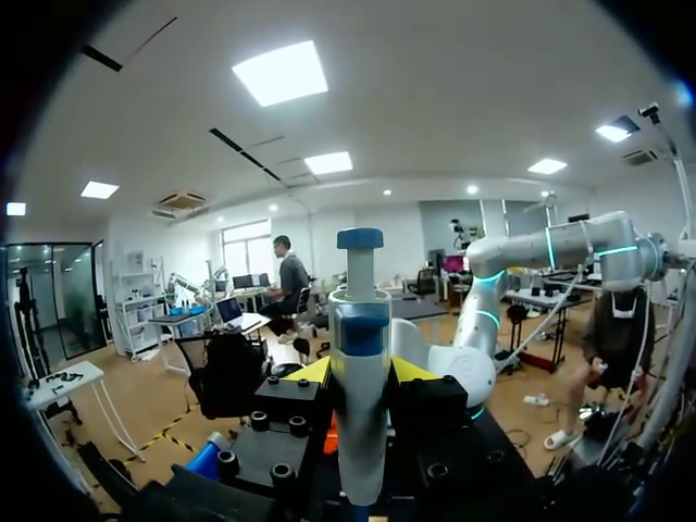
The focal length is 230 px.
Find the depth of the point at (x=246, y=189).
approx. 3459 millimetres
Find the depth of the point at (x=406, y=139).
approx. 2472 millimetres
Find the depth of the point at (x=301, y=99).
approx. 1527 millimetres
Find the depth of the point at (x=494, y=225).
approx. 5254 millimetres
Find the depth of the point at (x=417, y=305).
approx. 2210 millimetres
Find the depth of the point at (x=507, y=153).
approx. 2584 millimetres
